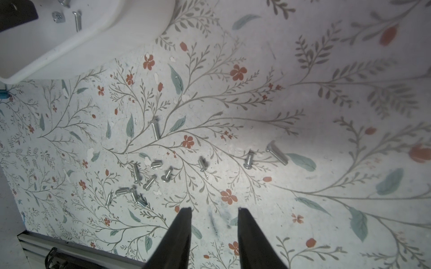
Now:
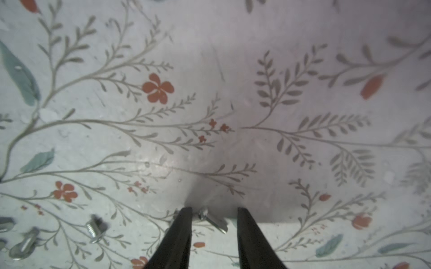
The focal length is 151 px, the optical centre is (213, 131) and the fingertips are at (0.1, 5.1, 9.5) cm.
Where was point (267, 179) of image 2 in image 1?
[315, 120]
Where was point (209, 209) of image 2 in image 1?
[272, 146]
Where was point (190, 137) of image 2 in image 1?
[257, 97]
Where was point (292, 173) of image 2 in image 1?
[335, 112]
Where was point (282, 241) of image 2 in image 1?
[338, 176]
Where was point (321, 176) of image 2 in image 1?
[362, 112]
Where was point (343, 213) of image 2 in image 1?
[395, 145]
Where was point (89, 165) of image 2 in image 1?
[201, 123]
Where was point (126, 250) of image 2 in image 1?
[218, 184]
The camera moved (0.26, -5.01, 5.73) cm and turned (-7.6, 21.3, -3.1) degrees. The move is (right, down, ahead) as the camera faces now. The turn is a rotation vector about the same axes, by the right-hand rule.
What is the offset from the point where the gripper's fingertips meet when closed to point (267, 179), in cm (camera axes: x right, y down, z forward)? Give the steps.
In image 1: (315, 120)
Lens distortion: small
Without the rotation = (315, 120) rotated by (7.6, -21.3, 3.1) degrees = (249, 106)
Parallax in y = 106 − 179 = -73 px
Pixels from centre = 106 − 131 = -25 px
Depth = (focal length × move down − pixels from centre × move ahead) / parallax = (151 × (-5.01) − (-25) × 5.73) / (-73) = (-756.51 − (-143.25)) / (-73) = -613.26 / (-73) = 8.4 cm
Right of the camera ≈ 3.0 cm
Down from the camera ≈ 2.5 cm
Offset = (right, down, depth) − fingertips = (3.0, 2.5, 8.4) − (0.1, 5.1, 9.5) = (2.9, -2.6, -1.1) cm
Between the fingers? no
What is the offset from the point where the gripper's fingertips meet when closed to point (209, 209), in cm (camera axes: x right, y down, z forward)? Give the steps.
In image 1: (272, 146)
Lens distortion: small
Without the rotation = (272, 146) rotated by (7.6, -21.3, 3.1) degrees = (213, 127)
Parallax in y = 127 − 209 = -82 px
Pixels from centre = 127 − 131 = -4 px
Depth = (focal length × move down − pixels from centre × move ahead) / parallax = (151 × (-5.01) − (-4) × 5.73) / (-82) = (-756.51 − (-22.92)) / (-82) = -733.59 / (-82) = 8.9 cm
Right of the camera ≈ -0.2 cm
Down from the camera ≈ 4.3 cm
Offset = (right, down, depth) − fingertips = (-0.2, 4.3, 8.9) − (0.1, 5.1, 9.5) = (-0.3, -0.8, -0.6) cm
Between the fingers? yes
